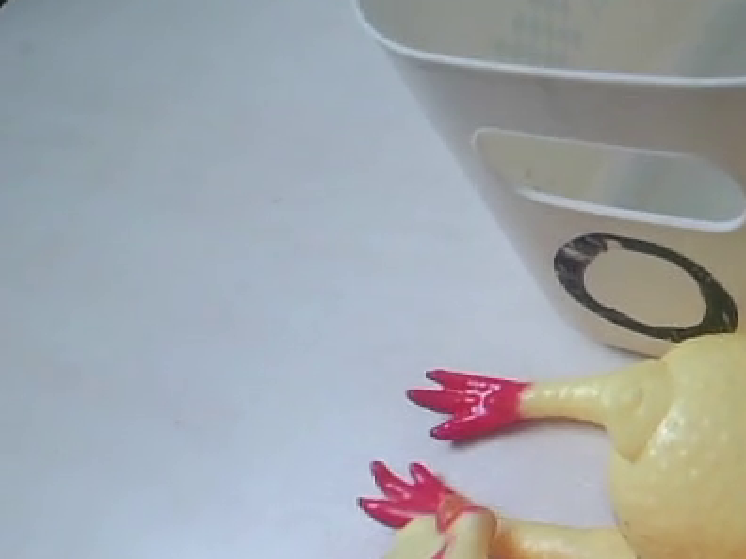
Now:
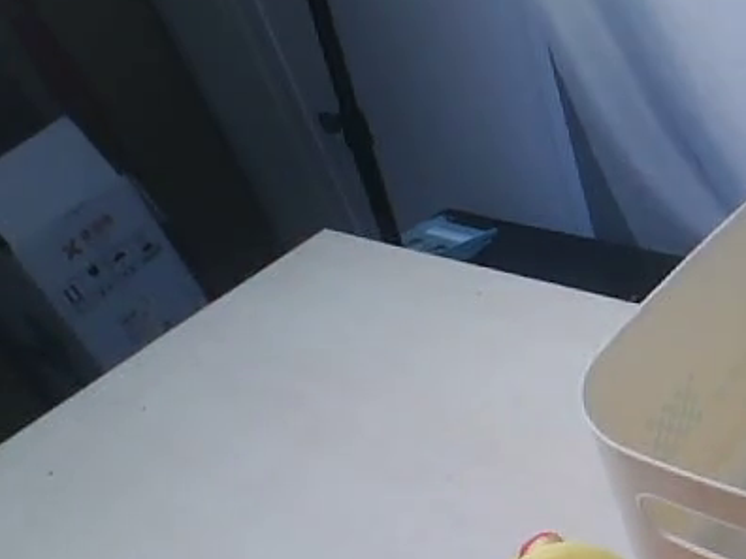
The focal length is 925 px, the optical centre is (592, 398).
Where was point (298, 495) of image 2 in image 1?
[96, 261]
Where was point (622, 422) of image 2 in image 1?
[448, 44]
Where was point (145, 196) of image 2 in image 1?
out of view
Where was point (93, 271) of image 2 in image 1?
out of view
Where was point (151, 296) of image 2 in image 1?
out of view
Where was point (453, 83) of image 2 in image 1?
out of view
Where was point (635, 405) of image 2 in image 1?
[466, 17]
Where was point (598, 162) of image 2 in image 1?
out of view
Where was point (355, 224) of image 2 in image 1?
out of view
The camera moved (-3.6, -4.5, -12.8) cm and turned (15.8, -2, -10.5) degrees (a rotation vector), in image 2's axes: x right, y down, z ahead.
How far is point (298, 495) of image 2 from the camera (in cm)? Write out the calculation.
Same point in image 1: (96, 261)
Lens distortion: small
Corrected for the turn = (96, 261) rotated by (-15.8, 2, 10.5) degrees = (153, 434)
Shift in x = 153 − 298 = -145 px
Pixels from centre = 153 − 592 = -439 px
Depth = (focal length × move right − pixels from centre × move ahead) / shift = (925 × (-3.6) − (-439) × (-12.8)) / (-145) = (-3330 − 5619.2) / (-145) = -8949.2 / (-145) = 61.7 cm
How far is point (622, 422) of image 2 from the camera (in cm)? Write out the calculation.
Same point in image 1: (448, 44)
Lens distortion: small
Corrected for the turn = (448, 44) rotated by (-15.8, 2, 10.5) degrees = (529, 299)
Shift in y = 299 − 422 = -123 px
Pixels from centre = 299 − 398 = -99 px
Depth = (focal length × move down − pixels from centre × move ahead) / shift = (925 × (-4.5) − (-99) × (-12.8)) / (-123) = (-4162.5 − 1267.2) / (-123) = -5429.7 / (-123) = 44.1 cm
